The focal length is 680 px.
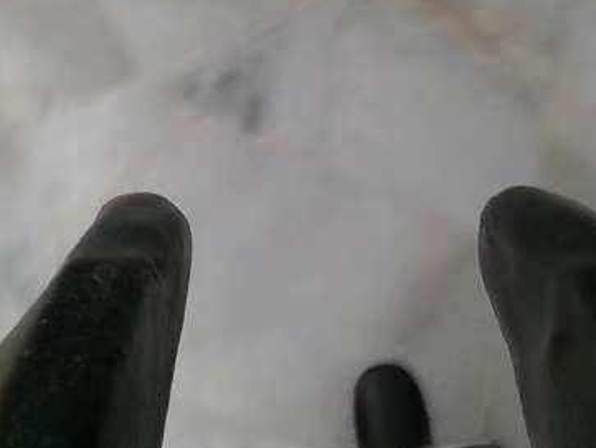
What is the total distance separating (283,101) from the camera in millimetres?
739

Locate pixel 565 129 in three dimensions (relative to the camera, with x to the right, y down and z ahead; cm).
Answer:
(29.9, -10.5, 74.9)

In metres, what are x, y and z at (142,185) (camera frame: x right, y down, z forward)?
(-0.167, -0.041, 0.725)

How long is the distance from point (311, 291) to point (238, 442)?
0.16 meters

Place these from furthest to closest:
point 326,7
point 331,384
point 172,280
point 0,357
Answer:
point 326,7
point 331,384
point 172,280
point 0,357

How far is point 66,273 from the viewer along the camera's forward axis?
0.07m

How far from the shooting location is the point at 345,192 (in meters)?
0.71

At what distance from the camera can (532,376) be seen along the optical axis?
0.09m

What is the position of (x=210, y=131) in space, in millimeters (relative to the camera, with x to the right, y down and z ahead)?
(-95, -101, 735)

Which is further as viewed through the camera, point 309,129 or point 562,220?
point 309,129

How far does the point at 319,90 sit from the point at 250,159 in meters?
0.11

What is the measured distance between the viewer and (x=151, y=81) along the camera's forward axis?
0.76 metres

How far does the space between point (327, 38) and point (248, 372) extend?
0.38 m

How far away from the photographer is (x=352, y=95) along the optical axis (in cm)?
73.8

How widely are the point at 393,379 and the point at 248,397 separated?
0.466ft

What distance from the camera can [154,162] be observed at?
2.396 ft

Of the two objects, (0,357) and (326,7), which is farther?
(326,7)

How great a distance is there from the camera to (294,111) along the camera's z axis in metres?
0.73

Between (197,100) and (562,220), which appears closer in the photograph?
(562,220)

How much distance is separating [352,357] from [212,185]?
23.0 centimetres

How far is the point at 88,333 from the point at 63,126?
74.1 centimetres

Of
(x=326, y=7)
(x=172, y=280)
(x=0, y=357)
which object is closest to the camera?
(x=0, y=357)

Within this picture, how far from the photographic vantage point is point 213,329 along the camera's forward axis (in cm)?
68.0
